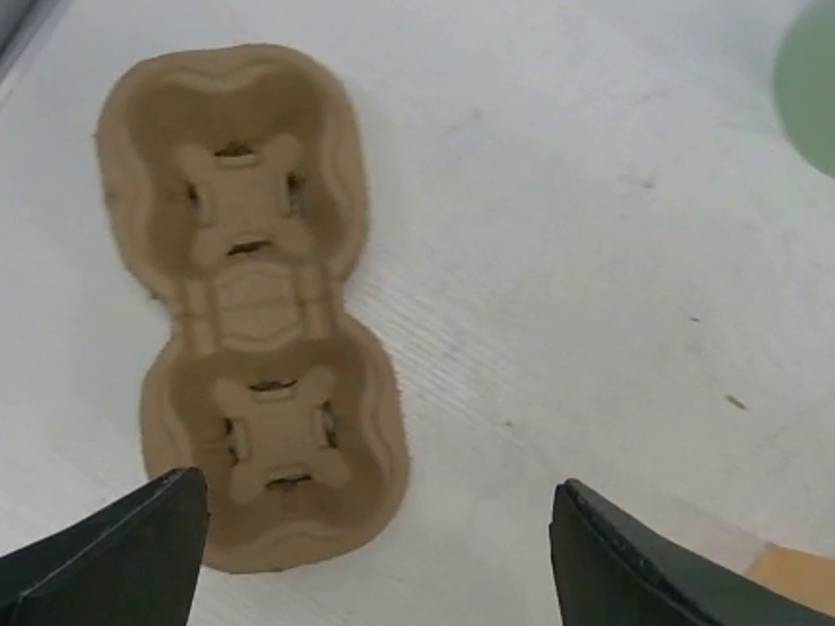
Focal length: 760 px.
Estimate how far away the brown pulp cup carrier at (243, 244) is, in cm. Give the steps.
True span: about 21.3 cm
Endpoints: (214, 51), (292, 565)
Span in the image = sqrt((292 - 214)^2 + (565 - 51)^2) = 520 px
Depth = focal length * true span / span in the image = 760 * 21.3 / 520 = 31.1 cm
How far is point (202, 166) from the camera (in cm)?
34.2
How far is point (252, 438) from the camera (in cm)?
34.5
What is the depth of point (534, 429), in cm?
38.9
